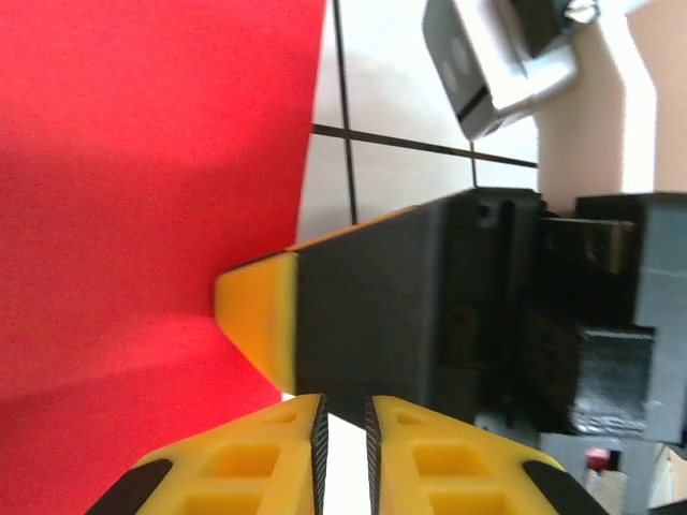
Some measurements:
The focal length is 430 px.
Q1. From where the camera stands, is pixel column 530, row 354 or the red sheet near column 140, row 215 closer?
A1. Pixel column 530, row 354

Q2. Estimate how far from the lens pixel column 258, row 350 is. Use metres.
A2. Roughly 0.109 metres

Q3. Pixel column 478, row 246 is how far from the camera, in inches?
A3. Roughly 3.8 inches

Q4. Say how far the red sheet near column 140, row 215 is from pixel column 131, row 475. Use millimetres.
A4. Roughly 74 millimetres

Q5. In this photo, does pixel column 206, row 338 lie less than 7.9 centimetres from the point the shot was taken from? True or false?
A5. False

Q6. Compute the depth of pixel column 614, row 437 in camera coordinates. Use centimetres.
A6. Roughly 7.4 centimetres

